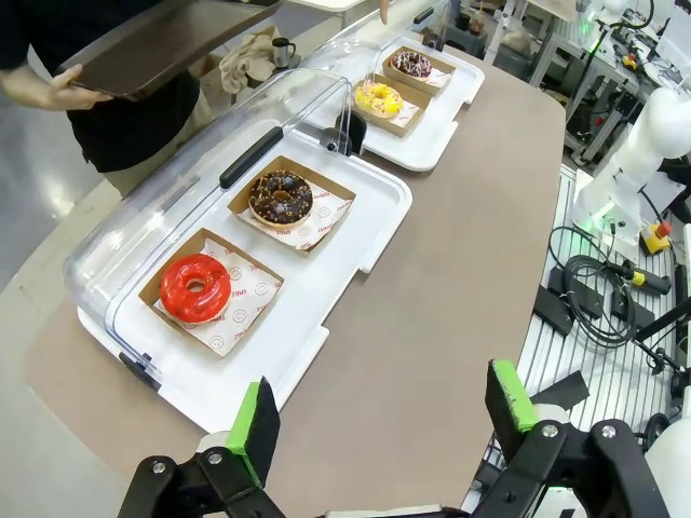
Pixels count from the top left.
Distance of the spot at pixel (x=424, y=419) from the lens? Depth: 45.2 centimeters.
Guess how far the spot at pixel (x=114, y=250) is from the lens. Somewhere near 31.9 centimeters.
Depth ordering question: the spot at pixel (x=137, y=397) in front of the spot at pixel (x=577, y=27) relative to the camera? yes
